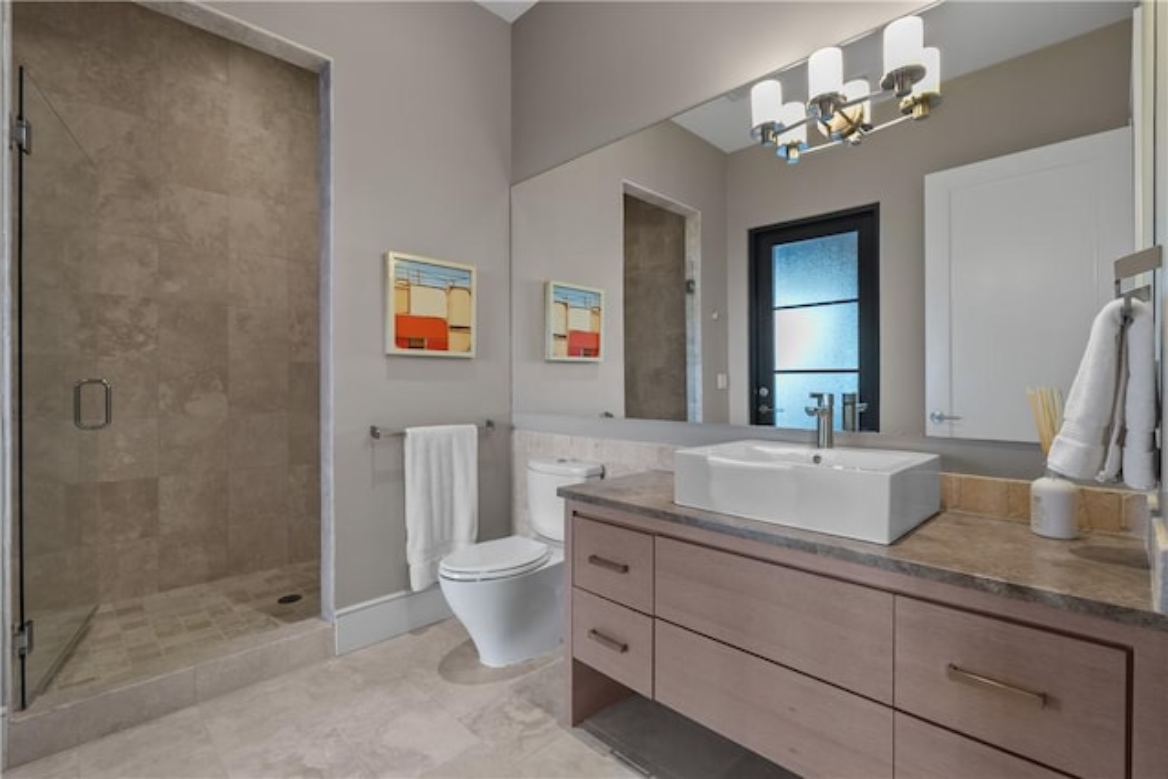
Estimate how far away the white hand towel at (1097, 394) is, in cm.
99.3
